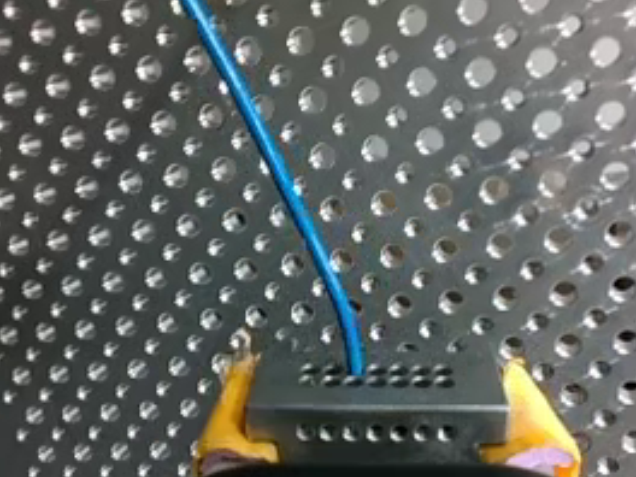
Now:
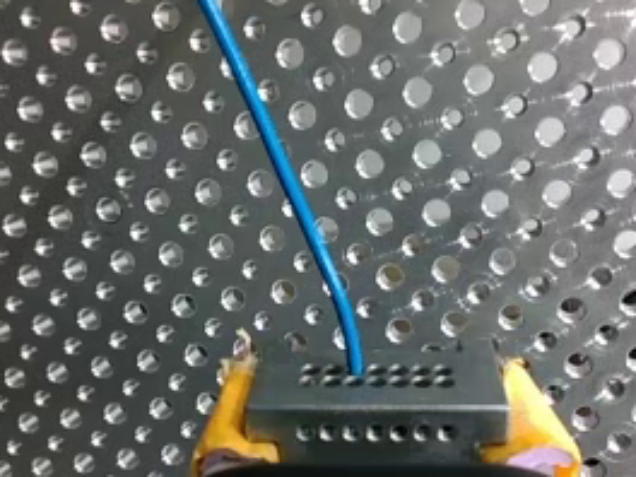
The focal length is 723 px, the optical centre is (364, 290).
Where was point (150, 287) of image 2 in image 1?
[169, 256]
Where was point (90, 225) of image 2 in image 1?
[114, 196]
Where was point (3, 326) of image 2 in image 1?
[35, 285]
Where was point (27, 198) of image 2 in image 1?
[56, 168]
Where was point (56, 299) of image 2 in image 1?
[83, 263]
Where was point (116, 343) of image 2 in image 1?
[139, 305]
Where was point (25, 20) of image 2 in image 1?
out of view
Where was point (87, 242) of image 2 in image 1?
[112, 211]
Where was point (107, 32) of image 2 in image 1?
out of view
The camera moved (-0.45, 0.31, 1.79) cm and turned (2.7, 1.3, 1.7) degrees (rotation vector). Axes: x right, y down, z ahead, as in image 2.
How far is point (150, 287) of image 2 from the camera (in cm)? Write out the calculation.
Match in image 1: (169, 256)
Lens distortion: small
With the camera's turn undone = (169, 256) rotated by (-2.7, -1.3, -1.7) degrees = (151, 296)
Shift in y = 296 - 287 = 9 px, too small to triangulate
Depth by eye ≈ 27.6 cm
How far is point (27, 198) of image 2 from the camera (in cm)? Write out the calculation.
Match in image 1: (56, 168)
Lens distortion: small
With the camera's turn undone = (56, 168) rotated by (-2.7, -1.3, -1.7) degrees = (36, 211)
Shift in y = 211 - 198 = 13 px
Pixels from centre = 211 - 290 = -79 px
Depth = (focal length * move down - pixels from centre * move ahead) / shift = (723 * 0.31 - (-79) * 1.79) / 13 = (224.13 - (-141.41)) / 13 = 365.54 / 13 = 28.1 cm
